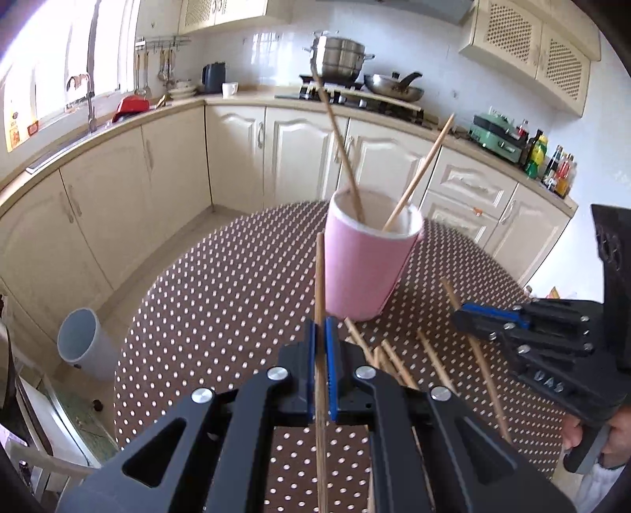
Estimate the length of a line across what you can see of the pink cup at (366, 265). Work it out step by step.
True span ≈ 12.8 cm
Edge pixels: (357, 320), (380, 193)
Span in the image = sqrt((380 - 357)^2 + (320 - 193)^2) = 129 px
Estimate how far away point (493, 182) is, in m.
0.809
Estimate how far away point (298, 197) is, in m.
1.248
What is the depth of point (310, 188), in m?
1.185
